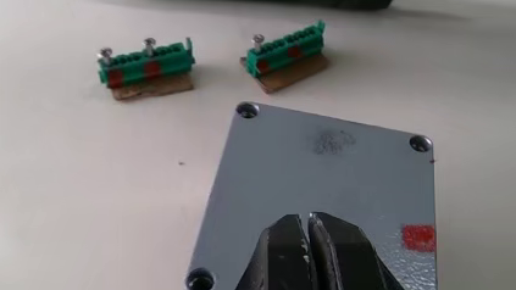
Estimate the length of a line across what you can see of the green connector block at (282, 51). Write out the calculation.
Physical span ≈ 4.6 cm
Opposite edges: (247, 66), (322, 35)
Span in pixels = √((322 - 247)² + (66 - 35)²) = 81 px
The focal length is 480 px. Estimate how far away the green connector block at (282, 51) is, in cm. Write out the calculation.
Distance = focal length · physical span / span in pixels = 480 · 4.6 / 81 = 27.3 cm
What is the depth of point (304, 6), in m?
0.298
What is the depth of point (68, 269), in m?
0.192
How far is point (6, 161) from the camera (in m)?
0.221
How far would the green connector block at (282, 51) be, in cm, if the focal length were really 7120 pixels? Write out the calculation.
Distance = focal length · physical span / span in pixels = 7120 · 4.6 / 81 = 404.3 cm
